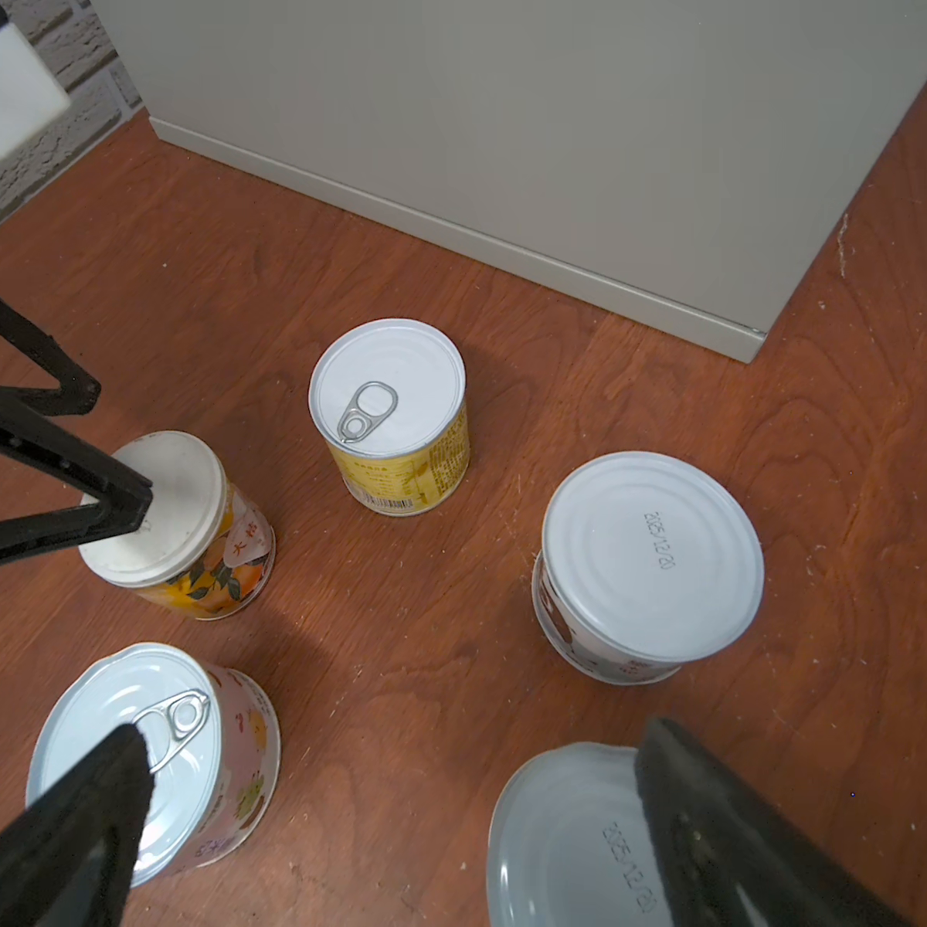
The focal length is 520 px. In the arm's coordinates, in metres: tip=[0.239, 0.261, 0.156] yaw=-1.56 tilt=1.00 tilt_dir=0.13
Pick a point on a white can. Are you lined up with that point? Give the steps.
White can: at (564, 835)
Going straight down, the gripper lands at: (447, 762)
Gap right in the image ≈ 0.039 m
Gap up in the image ≈ -0.018 m
Image right, in the arm's axes = (cos(yaw), sin(yaw)) = (cos(-1.56), sin(-1.56)) = (0.011, -1.000)
Image up, in the arm's axes = (-sin(yaw), cos(yaw)) = (1.000, 0.011)
Move = gap right × image right + gap up × image up = 0.039 × (0.011, -1.000) + (-0.018) × (1.000, 0.011) = (-0.018, -0.039) m
Goal = tip + move = (0.239, 0.261) + (-0.018, -0.039) = (0.221, 0.222) m
Length of the move = √((-0.018)² + (-0.039)²) = 0.043 m
Lined up (within 0.02 m)? 0.043 ≥ 0.02, so no
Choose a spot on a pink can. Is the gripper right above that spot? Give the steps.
Pink can: at (188, 786)
Going straight down, the gripper lands at: (447, 762)
Gap right in the image ≈ -0.086 m
Gap up in the image ≈ -0.007 m
Image right, in the arm's axes = (cos(yaw), sin(yaw)) = (cos(-1.56), sin(-1.56)) = (0.011, -1.000)
Image up, in the arm's axes = (-sin(yaw), cos(yaw)) = (1.000, 0.011)
Move = gap right × image right + gap up × image up = -0.086 × (0.011, -1.000) + (-0.007) × (1.000, 0.011) = (-0.008, 0.086) m
Goal = tip + move = (0.239, 0.261) + (-0.008, 0.086) = (0.231, 0.347) m
Length of the move = √((-0.008)² + 0.086²) = 0.086 m
Lined up (within 0.02 m)? 0.086 ≥ 0.02, so no
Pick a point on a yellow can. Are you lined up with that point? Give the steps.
Yellow can: at (386, 410)
Going straight down, the gripper lands at: (447, 762)
Gap right in the image ≈ -0.017 m
Gap up in the image ≈ 0.133 m
Image right, in the arm's axes = (cos(yaw), sin(yaw)) = (cos(-1.56), sin(-1.56)) = (0.011, -1.000)
Image up, in the arm's axes = (-sin(yaw), cos(yaw)) = (1.000, 0.011)
Move = gap right × image right + gap up × image up = -0.017 × (0.011, -1.000) + 0.133 × (1.000, 0.011) = (0.133, 0.018) m
Goal = tip + move = (0.239, 0.261) + (0.133, 0.018) = (0.372, 0.279) m
Length of the move = √(0.133² + 0.018²) = 0.134 m
Lined up (within 0.02 m)? 0.134 ≥ 0.02, so no
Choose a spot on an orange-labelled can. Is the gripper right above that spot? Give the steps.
Orange-labelled can: at (195, 538)
Going straight down, the gripper lands at: (447, 762)
Gap right in the image ≈ -0.093 m
Gap up in the image ≈ 0.076 m
Image right, in the arm's axes = (cos(yaw), sin(yaw)) = (cos(-1.56), sin(-1.56)) = (0.011, -1.000)
Image up, in the arm's axes = (-sin(yaw), cos(yaw)) = (1.000, 0.011)
Move = gap right × image right + gap up × image up = -0.093 × (0.011, -1.000) + 0.076 × (1.000, 0.011) = (0.075, 0.094) m
Goal = tip + move = (0.239, 0.261) + (0.075, 0.094) = (0.314, 0.355) m
Length of the move = √(0.075² + 0.094²) = 0.120 m
Lined up (within 0.02 m)? 0.120 ≥ 0.02, so no
